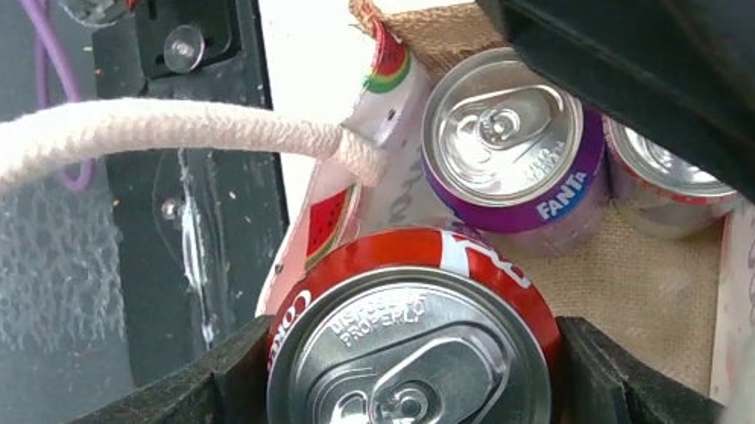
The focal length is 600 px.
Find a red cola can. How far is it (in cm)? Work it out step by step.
Pixel: (416, 354)
Edges: (269, 384), (559, 384)
Apparent size = 559 − 269 = 290 px
Real size ≈ 5.5 cm
Distance from the camera = focal length × real size / apparent size = 600 × 5.5 / 290 = 11.4 cm
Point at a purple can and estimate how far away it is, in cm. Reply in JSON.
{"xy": [511, 143], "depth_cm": 17.6}
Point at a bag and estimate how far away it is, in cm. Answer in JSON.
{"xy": [643, 287], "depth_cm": 28.7}
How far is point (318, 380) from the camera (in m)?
0.111
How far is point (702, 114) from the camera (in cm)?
8.5
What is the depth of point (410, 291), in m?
0.110
